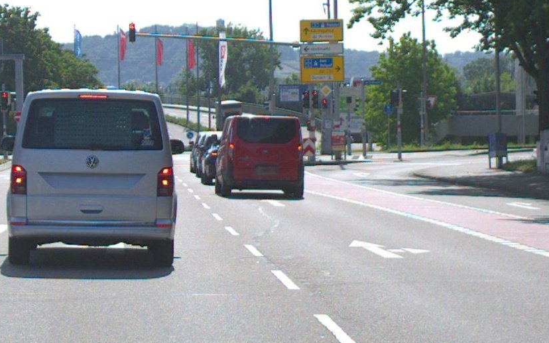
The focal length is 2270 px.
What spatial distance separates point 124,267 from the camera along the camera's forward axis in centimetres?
2463

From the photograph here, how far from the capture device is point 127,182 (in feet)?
79.1

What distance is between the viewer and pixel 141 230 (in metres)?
23.9

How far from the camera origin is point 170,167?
24.1 meters

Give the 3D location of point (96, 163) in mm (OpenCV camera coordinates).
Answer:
(-1880, -82, 23916)

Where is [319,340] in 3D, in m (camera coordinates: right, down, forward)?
(0.33, 1.21, 16.43)

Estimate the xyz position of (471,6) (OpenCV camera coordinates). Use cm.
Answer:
(601, -499, 6968)

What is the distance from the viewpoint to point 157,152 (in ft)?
78.8

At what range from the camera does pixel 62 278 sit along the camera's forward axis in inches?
904

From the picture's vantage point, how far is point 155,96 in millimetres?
24143

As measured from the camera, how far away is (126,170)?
2394cm

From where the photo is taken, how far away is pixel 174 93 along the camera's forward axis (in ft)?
79.9
